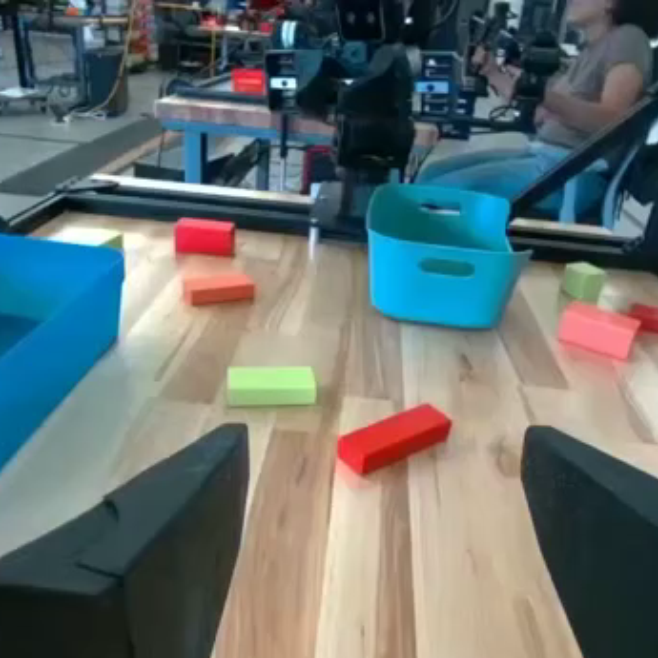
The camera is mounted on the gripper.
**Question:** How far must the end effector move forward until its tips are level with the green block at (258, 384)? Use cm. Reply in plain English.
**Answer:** I'd say 29.5cm.

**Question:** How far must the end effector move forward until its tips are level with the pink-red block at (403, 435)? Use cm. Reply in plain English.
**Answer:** I'd say 24.8cm.

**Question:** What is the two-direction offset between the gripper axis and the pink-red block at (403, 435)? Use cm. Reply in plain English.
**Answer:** It's 2.7cm to the right and 12.7cm down in the gripper's frame.

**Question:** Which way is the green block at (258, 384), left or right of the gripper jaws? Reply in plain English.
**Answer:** Going by the photo, left.

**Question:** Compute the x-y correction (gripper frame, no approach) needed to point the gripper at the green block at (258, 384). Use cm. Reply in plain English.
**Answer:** To center the green block at (258, 384) on the tool axis, the gripper moves 6.8cm to the left and 11.3cm down.

